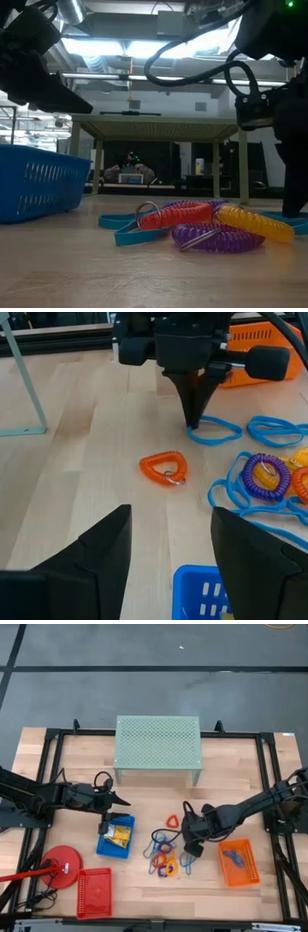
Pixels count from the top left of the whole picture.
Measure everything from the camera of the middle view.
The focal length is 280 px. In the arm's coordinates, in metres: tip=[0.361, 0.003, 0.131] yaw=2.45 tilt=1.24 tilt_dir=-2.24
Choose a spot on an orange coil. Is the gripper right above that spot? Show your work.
Orange coil: pixel (164, 468)
Going straight down, the gripper lands at: (170, 608)
Gap right in the picture ≈ 0.005 m (measured in the arm's xy plane; from this camera angle, the point appears left of the landing spot)
Gap up in the picture ≈ 0.171 m
Picture right, in the arm's axes = (cos(yaw), sin(yaw)) = (cos(2.45), sin(2.45)) = (-0.770, 0.638)
Picture up, in the arm's axes = (-sin(yaw), cos(yaw)) = (-0.638, -0.770)
Move = gap right · picture right + gap up · picture up = 0.005 · (-0.770, 0.638) + 0.171 · (-0.638, -0.770) = (-0.113, -0.128) m
Goal = tip + move = (0.361, 0.003) + (-0.113, -0.128) = (0.248, -0.125) m
Distance to move = √((-0.113)² + (-0.128)²) = 0.171 m
Lined up (within 0.02 m)? 0.171 ≥ 0.02, so no
